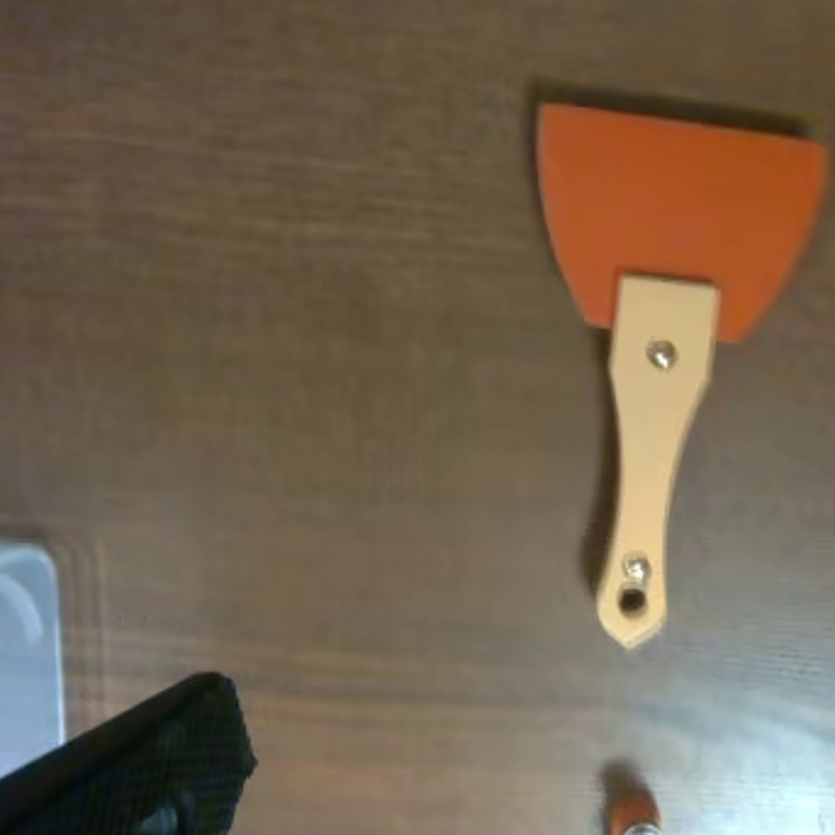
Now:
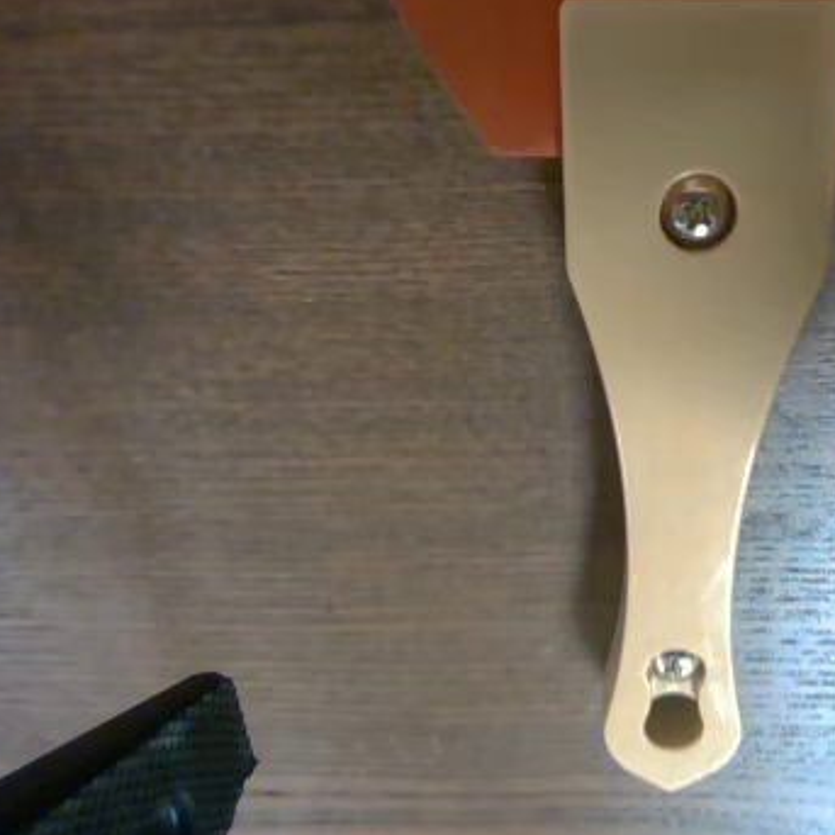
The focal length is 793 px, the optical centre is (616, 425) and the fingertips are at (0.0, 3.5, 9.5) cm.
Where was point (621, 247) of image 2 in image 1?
[635, 364]
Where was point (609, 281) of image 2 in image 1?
[629, 377]
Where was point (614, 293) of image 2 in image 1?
[630, 382]
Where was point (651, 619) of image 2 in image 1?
[630, 535]
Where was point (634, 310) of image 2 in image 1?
[637, 390]
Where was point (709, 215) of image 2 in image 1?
[667, 356]
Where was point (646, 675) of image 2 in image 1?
[623, 570]
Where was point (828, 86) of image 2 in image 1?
[710, 315]
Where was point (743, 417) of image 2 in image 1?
[675, 440]
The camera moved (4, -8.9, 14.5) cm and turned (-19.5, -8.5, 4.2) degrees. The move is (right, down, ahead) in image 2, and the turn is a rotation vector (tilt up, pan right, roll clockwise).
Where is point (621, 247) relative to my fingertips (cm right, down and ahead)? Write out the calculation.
Same point in image 1: (635, 364)
Lens distortion: small
With the camera's turn undone = (635, 364) rotated by (19.5, 8.5, -4.2) degrees = (747, 64)
Disparity in y = 64 - 247 = -183 px
Pixels from centre = 64 - 425 = -361 px
Depth = (focal length * move down - pixels from centre * move ahead) / disparity = (793 * (-8.9) - (-361) * 14.5) / (-183) = (-7057.7 - (-5234.5)) / (-183) = -1823.2 / (-183) = 10.0 cm
Right of the camera = (x - centre x) * depth / focal length = (621 - 616) * 10.0 / 793 = 0.1 cm
Down from the camera = (y - centre y) * depth / focal length = (247 - 425) * 10.0 / 793 = -2.2 cm
From the fingertips = (right, down, depth) - fingertips = (0.1, -2.2, 10.0) - (0.0, 3.5, 9.5) = (0.1, -5.7, 0.5) cm
Is that point where the fingertips would close? no
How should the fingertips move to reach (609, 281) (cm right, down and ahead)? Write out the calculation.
Same point in image 1: (629, 377)
Lens distortion: small
With the camera's turn undone = (629, 377) rotated by (19.5, 8.5, -4.2) degrees = (741, 80)
Disparity in y = 80 - 281 = -201 px
Pixels from centre = 80 - 425 = -345 px
Depth = (focal length * move down - pixels from centre * move ahead) / disparity = (793 * (-8.9) - (-345) * 14.5) / (-201) = (-7057.7 - (-5002.5)) / (-201) = -2055.2 / (-201) = 10.2 cm
Right of the camera = (x - centre x) * depth / focal length = (609 - 616) * 10.2 / 793 = -0.1 cm
Down from the camera = (y - centre y) * depth / focal length = (281 - 425) * 10.2 / 793 = -1.9 cm
From the fingertips = (right, down, depth) - fingertips = (-0.1, -1.9, 10.2) - (0.0, 3.5, 9.5) = (-0.1, -5.4, 0.7) cm
Is that point where the fingertips would close? no
